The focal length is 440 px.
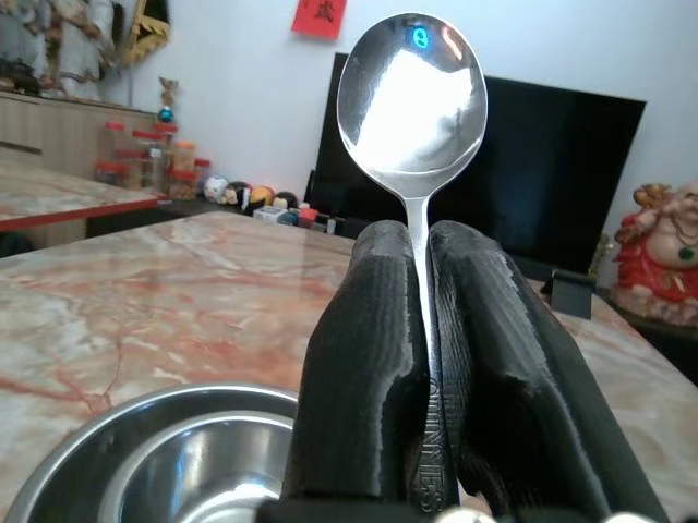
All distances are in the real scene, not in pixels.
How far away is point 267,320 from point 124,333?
14.1 cm

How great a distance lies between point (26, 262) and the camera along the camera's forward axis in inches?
20.74

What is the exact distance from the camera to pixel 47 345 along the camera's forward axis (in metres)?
0.36

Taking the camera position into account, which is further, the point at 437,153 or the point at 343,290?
the point at 437,153

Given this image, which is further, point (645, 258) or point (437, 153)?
point (645, 258)

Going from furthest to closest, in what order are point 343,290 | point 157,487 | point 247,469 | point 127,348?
point 127,348 > point 247,469 > point 157,487 > point 343,290

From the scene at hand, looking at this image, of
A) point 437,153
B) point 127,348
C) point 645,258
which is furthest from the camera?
point 645,258

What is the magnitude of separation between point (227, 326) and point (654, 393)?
463 mm

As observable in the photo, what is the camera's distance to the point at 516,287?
0.07 metres

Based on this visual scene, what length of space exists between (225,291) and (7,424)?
28.4 centimetres

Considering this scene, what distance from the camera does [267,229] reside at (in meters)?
0.90

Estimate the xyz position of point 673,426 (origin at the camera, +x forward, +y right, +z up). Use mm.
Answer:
(414, 302, -161)

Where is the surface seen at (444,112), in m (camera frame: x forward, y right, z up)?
(0.116, 0.024, 0.037)

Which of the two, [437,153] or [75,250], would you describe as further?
[75,250]

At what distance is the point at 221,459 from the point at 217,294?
12.57 inches

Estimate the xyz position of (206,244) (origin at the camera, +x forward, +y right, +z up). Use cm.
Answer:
(72.5, -23.7, 1.8)

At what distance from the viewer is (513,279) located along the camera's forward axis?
2.74 inches

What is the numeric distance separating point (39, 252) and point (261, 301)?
30.1 centimetres

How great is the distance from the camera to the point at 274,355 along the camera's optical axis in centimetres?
41.1

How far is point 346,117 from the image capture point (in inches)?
4.63

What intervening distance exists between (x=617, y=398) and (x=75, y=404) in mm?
489

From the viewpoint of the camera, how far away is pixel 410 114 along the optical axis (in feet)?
0.38

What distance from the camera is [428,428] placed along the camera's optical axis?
0.07m
